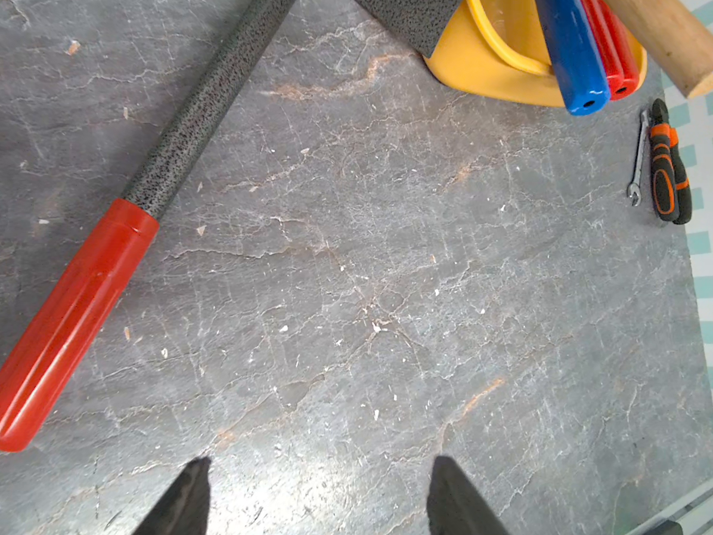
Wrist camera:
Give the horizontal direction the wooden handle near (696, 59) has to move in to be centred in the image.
left
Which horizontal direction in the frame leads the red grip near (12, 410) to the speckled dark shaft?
right
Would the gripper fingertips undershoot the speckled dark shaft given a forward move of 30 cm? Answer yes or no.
no
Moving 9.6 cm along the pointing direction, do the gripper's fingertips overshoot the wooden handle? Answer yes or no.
no
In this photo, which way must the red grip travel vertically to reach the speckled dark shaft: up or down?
up
